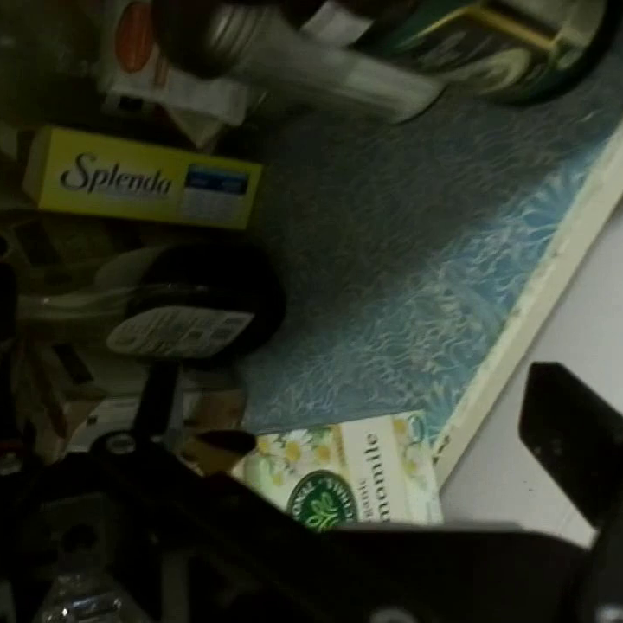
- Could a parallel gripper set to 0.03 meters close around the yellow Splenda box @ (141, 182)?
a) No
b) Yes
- a)
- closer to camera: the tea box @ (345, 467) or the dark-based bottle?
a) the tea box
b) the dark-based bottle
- a)
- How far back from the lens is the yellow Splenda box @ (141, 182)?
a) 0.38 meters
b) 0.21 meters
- a)
